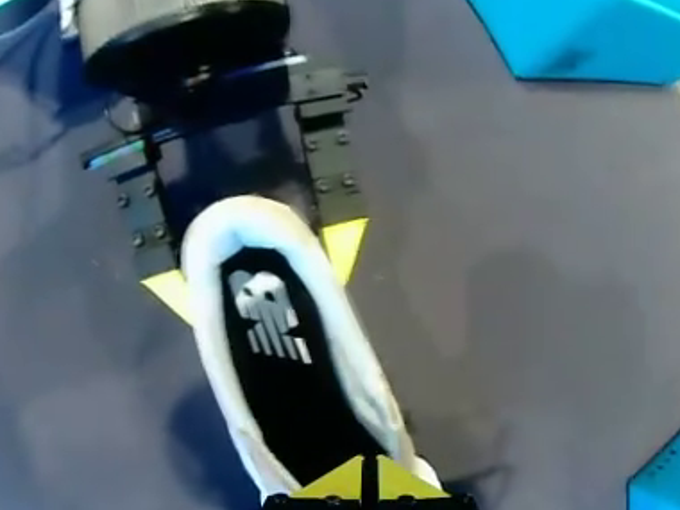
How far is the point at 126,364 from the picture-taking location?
220 mm

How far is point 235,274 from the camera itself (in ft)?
0.637

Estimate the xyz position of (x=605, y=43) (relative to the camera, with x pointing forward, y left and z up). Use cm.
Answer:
(22.0, -20.9, 19.0)

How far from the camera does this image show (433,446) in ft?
0.770

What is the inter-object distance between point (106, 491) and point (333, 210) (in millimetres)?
260

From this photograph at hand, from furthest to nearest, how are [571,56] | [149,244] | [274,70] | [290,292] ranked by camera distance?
1. [571,56]
2. [290,292]
3. [149,244]
4. [274,70]

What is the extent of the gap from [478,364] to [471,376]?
0.034ft

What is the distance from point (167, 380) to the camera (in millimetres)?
222

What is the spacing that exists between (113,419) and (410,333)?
0.220 meters

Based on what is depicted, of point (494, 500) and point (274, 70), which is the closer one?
point (274, 70)

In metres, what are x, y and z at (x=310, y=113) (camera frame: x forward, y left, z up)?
(0.154, 0.013, 0.061)

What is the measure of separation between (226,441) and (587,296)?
303 mm

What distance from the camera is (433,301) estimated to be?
0.817ft

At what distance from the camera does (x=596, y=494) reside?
242mm

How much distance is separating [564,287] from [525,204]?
7.4cm

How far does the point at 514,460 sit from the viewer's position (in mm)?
239

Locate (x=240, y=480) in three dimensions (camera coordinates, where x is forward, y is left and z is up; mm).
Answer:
(217, 71, -149)

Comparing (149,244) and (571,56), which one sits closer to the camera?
(149,244)

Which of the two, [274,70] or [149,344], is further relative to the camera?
[149,344]

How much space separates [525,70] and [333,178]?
23.0cm

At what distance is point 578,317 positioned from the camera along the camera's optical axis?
262 mm

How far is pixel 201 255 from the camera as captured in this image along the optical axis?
127mm

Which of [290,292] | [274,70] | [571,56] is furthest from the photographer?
[571,56]
